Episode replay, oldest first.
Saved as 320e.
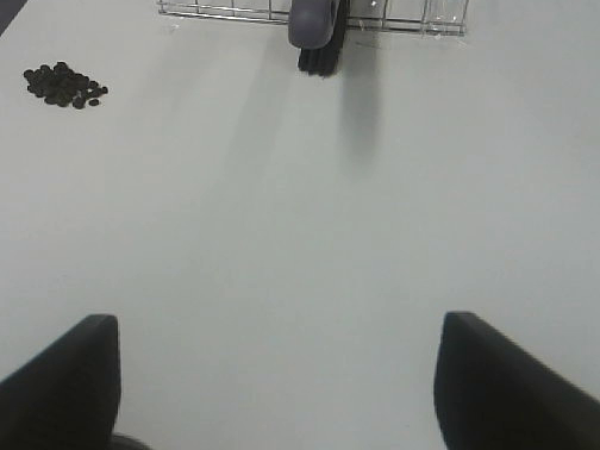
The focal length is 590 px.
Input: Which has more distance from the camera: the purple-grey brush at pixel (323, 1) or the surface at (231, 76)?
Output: surface at (231, 76)
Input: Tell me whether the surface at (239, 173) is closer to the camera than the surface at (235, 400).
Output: No
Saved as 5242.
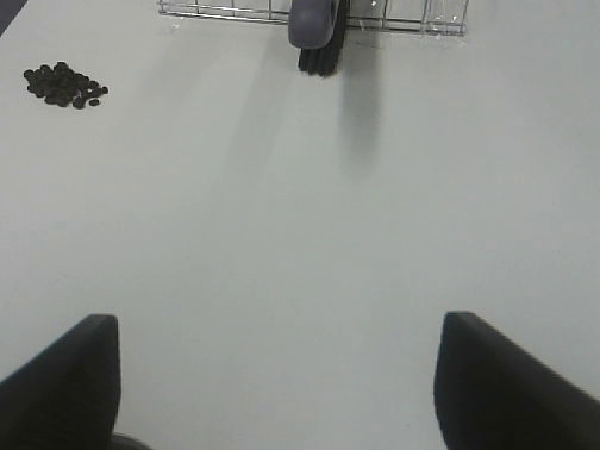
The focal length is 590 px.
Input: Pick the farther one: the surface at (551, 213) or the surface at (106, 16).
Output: surface at (106, 16)
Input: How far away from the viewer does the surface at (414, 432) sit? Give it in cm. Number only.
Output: 34.3
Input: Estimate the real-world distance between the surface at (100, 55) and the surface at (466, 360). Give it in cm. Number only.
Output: 51.3
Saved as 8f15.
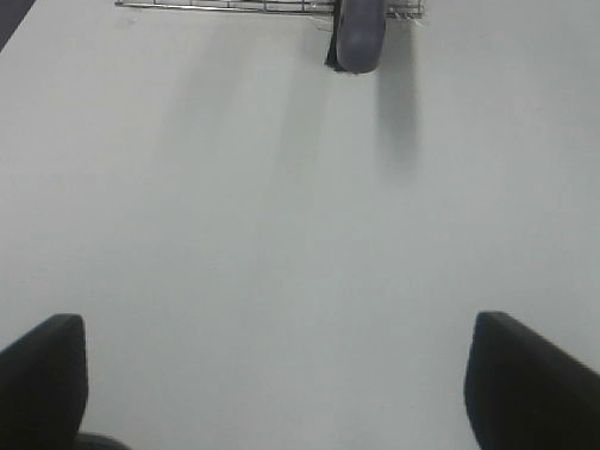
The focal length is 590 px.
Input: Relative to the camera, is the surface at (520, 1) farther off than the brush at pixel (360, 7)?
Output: Yes
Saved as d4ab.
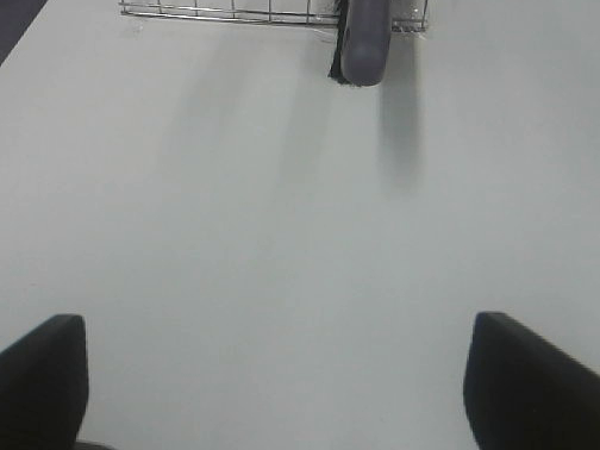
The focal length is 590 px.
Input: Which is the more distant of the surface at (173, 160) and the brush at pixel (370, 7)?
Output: surface at (173, 160)
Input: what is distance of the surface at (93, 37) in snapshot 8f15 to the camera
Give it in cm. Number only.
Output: 53.8
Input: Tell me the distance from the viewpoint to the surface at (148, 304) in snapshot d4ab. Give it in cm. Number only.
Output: 38.5
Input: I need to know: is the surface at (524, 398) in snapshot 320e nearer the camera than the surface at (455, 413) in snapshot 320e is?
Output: Yes
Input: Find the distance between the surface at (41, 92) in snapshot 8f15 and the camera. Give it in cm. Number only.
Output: 49.5
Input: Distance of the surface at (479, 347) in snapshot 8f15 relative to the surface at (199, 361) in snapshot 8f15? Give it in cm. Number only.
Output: 26.7
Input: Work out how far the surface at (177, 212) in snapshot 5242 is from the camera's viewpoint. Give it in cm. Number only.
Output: 43.2
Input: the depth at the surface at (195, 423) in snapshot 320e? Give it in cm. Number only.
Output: 34.4
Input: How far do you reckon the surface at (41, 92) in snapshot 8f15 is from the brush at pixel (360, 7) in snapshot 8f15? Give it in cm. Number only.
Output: 29.4
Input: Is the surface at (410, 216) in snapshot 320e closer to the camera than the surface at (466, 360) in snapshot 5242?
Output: No
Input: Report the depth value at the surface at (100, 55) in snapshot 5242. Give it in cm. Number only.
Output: 53.8
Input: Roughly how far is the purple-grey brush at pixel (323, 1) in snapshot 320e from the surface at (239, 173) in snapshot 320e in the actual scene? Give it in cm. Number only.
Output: 14.9
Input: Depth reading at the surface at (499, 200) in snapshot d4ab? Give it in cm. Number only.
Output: 44.1
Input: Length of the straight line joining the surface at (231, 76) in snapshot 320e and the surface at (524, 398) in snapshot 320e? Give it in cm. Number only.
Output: 47.1
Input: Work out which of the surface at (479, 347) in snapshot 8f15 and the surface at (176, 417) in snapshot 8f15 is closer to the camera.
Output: surface at (479, 347) in snapshot 8f15
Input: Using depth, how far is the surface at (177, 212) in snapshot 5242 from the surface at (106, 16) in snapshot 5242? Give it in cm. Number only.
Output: 26.2
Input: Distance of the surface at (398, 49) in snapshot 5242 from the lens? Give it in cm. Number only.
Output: 54.6
